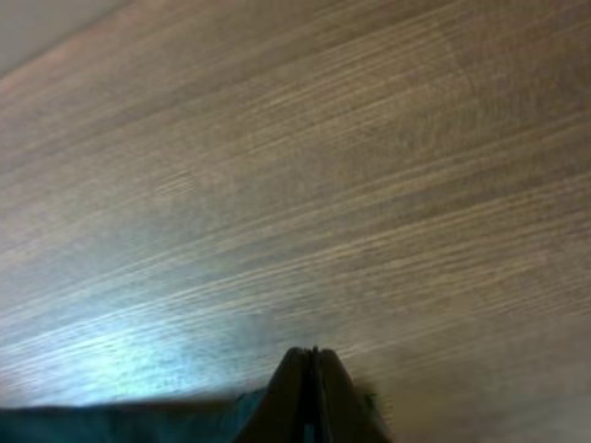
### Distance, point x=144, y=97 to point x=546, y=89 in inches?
Roughly 9.6 inches

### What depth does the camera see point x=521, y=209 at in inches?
Roughly 7.0 inches

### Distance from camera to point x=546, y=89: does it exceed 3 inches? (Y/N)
Y

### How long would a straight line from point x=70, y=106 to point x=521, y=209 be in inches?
Roughly 12.2 inches

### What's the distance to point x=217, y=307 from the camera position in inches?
Roughly 8.6 inches

